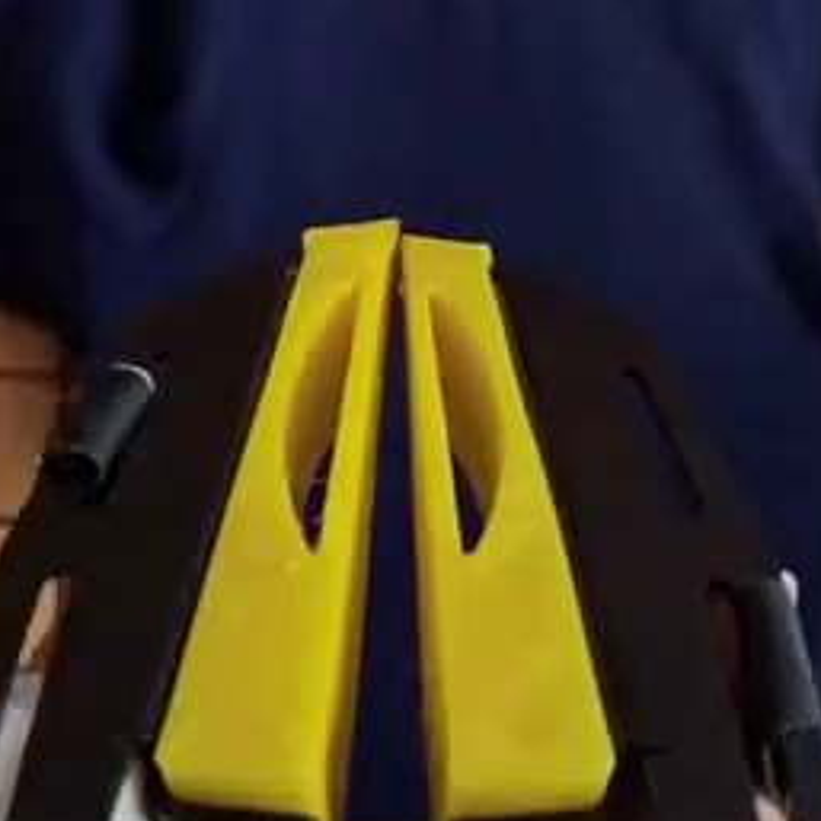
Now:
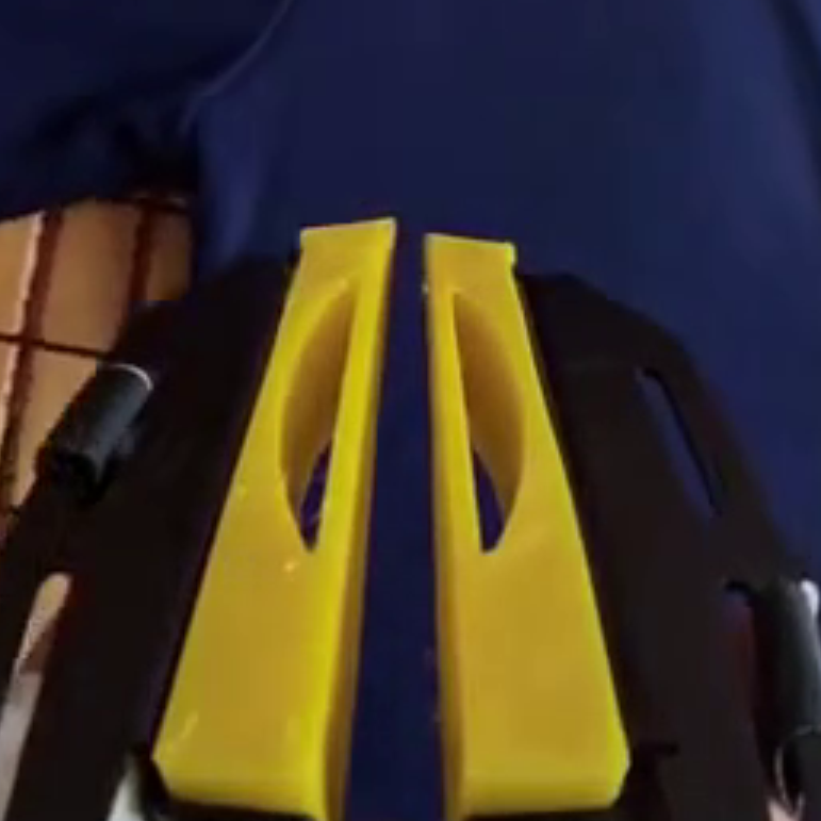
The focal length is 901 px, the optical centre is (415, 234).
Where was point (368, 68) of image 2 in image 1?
[245, 217]
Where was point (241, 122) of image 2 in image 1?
[128, 293]
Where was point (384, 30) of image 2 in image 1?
[257, 176]
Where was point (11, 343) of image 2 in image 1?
out of view
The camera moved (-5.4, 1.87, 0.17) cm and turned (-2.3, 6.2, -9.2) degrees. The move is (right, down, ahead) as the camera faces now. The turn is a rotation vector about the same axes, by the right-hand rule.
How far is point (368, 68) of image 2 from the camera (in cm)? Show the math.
Same point in image 1: (245, 217)
Lens distortion: small
Without the rotation = (245, 217) rotated by (2.3, -6.2, 9.2) degrees = (149, 144)
Parallax in x = 149 - 368 = -219 px
Pixels from centre = 149 - 415 = -266 px
Depth = (focal length · move right - pixels from centre · move ahead) / parallax = (901 · (-5.4) - (-266) · 0.17) / (-219) = (-4865.4 - (-45.22)) / (-219) = -4820.18 / (-219) = 22.0 cm
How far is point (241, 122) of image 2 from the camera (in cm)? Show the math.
Same point in image 1: (128, 293)
Lens distortion: too large to triangulate
Estimated depth ≈ 20.5 cm
